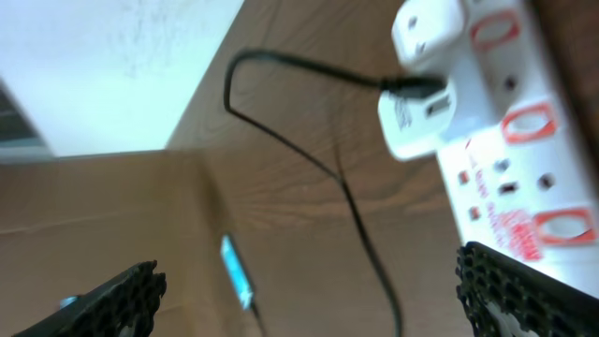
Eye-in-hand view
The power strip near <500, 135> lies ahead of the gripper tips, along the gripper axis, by 3.4 inches.
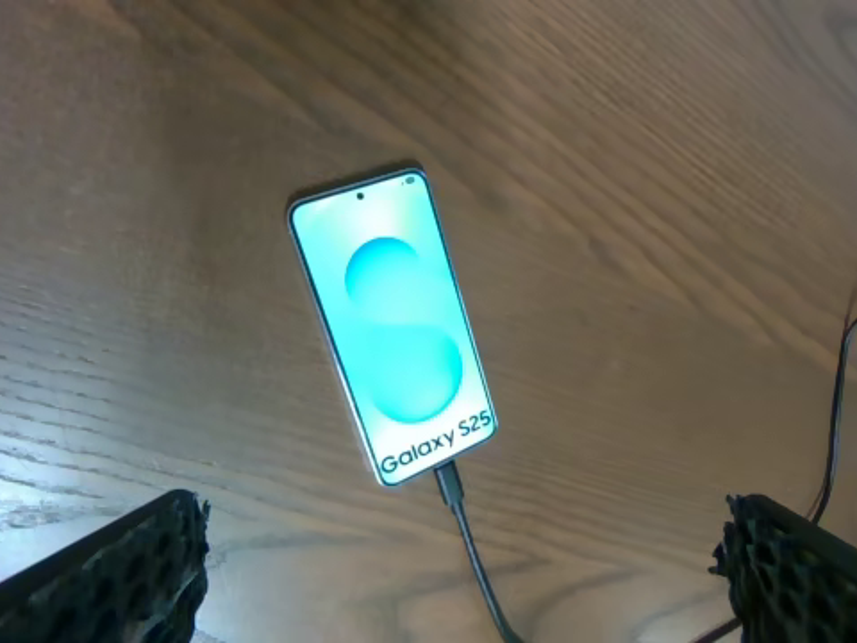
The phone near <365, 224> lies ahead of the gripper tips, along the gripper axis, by 7.4 inches.
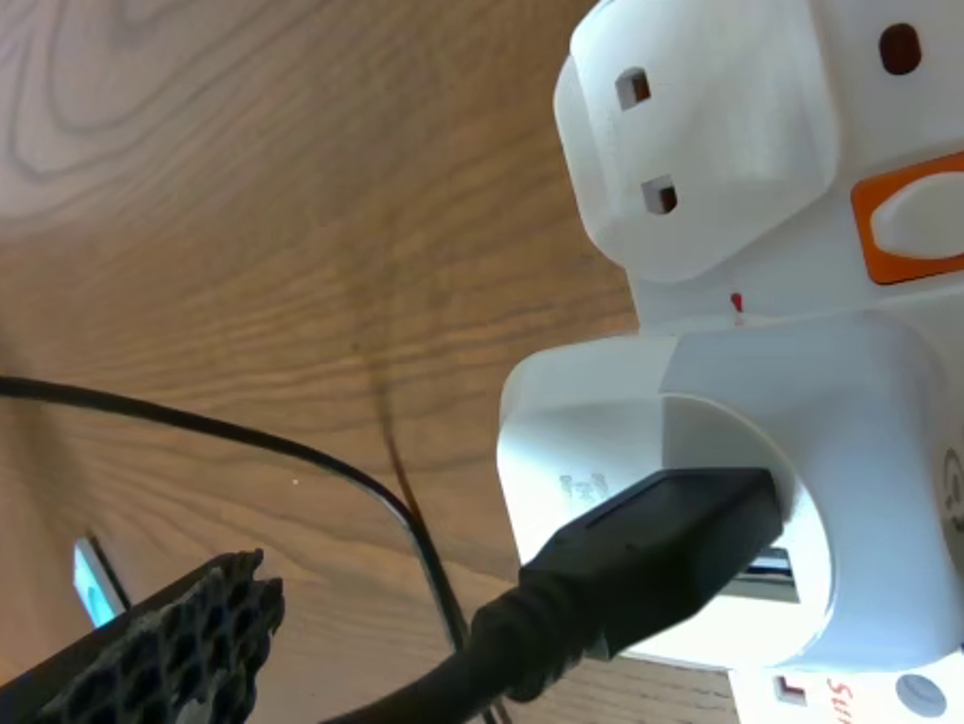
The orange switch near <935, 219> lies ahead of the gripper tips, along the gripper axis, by 0.9 inches.
